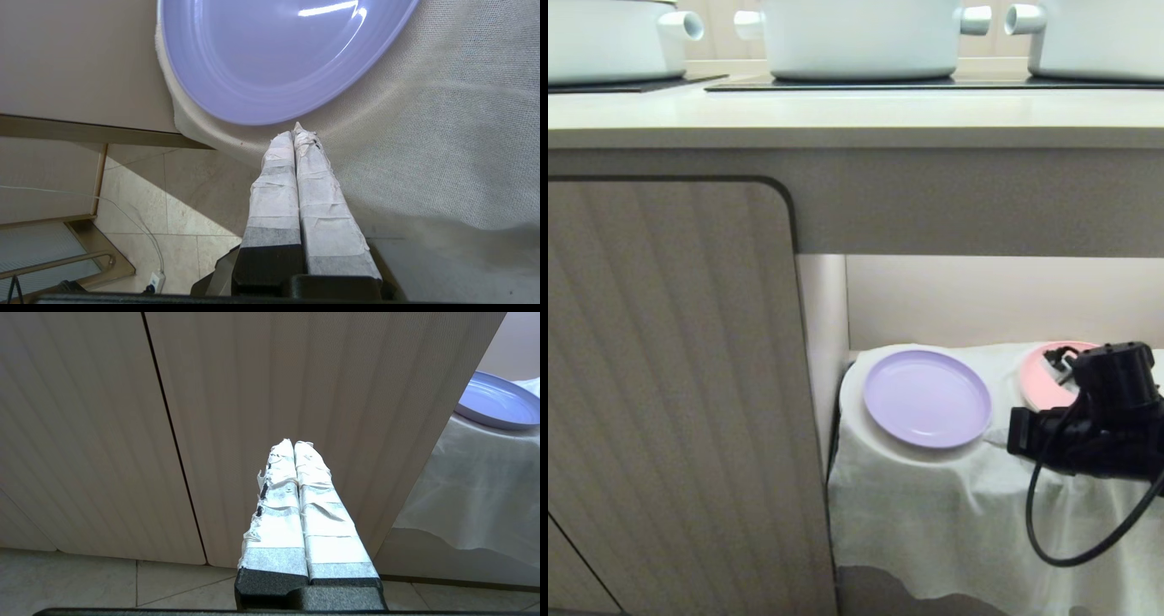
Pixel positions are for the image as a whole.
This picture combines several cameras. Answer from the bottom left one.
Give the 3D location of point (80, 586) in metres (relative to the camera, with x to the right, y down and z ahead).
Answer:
(-0.492, 0.317, 0.713)

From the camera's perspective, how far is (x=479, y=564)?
64.1 centimetres

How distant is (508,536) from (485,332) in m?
0.422

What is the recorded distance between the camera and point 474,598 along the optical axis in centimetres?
72.8

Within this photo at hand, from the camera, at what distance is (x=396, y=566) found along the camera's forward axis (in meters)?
0.679

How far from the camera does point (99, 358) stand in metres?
0.352

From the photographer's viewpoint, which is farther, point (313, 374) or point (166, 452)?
point (166, 452)

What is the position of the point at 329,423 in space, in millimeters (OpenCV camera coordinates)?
(88, -62, 401)

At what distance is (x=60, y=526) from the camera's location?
2.077 feet

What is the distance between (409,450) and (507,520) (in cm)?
27.3

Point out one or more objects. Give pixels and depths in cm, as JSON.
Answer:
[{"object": "tiled floor", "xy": [105, 582], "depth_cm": 72.7}, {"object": "ribbed cabinet door", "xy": [273, 375], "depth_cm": 35.6}]

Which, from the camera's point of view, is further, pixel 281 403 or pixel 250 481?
pixel 250 481

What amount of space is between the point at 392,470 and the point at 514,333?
0.521 meters

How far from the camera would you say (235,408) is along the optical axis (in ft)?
1.287

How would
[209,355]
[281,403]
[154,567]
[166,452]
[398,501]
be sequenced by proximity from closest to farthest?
[209,355], [281,403], [166,452], [398,501], [154,567]

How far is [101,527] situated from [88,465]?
199mm

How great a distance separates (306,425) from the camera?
1.335 ft

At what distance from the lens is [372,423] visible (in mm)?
399
